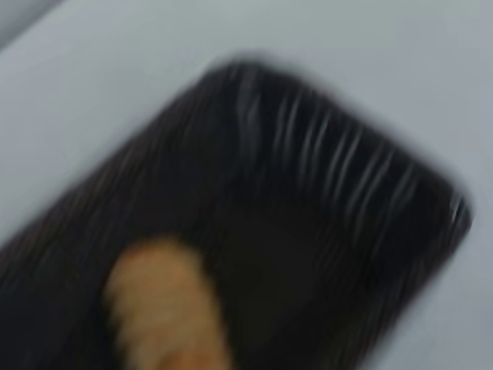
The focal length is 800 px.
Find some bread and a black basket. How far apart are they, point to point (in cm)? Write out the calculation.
Bread: pixel (159, 290), depth ≈ 50.0 cm
Black basket: pixel (319, 226), depth ≈ 58.5 cm
Gap across the image ≈ 11.0 cm
Depth gap = 58.5 - 50.0 = 8.5 cm
Straight-line distance = √(gap across the image² + depth gap²) = √(11.0² + 8.5²) = 13.9 cm
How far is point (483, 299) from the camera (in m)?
0.576
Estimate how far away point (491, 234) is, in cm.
59.9
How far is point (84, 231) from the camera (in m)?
0.498
